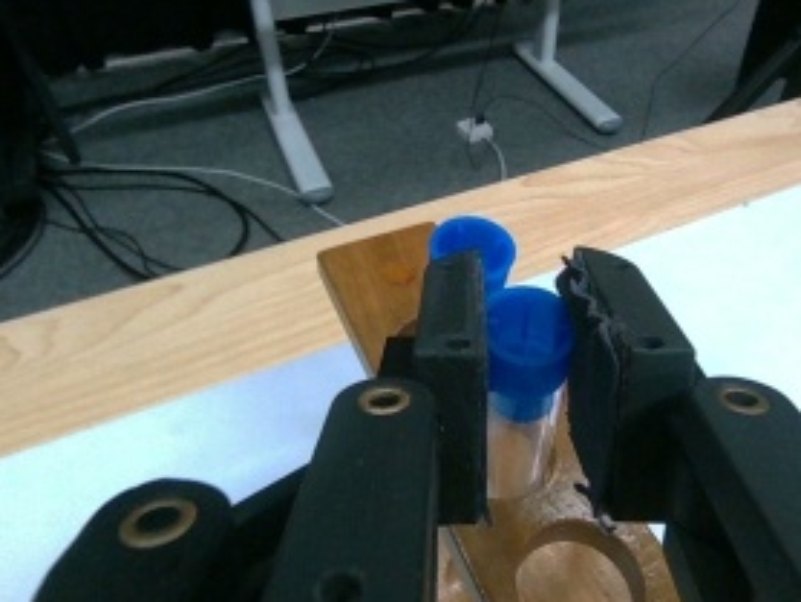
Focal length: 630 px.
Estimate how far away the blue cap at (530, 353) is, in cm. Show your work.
Physical span: about 2.0 cm
Endpoints: (530, 289), (530, 419)
Span in the image = 419 - 289 = 130 px
Distance = focal length * physical span / span in the image = 630 * 2.0 / 130 = 9.7 cm
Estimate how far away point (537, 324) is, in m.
0.094
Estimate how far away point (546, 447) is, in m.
0.099
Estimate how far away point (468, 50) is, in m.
1.861
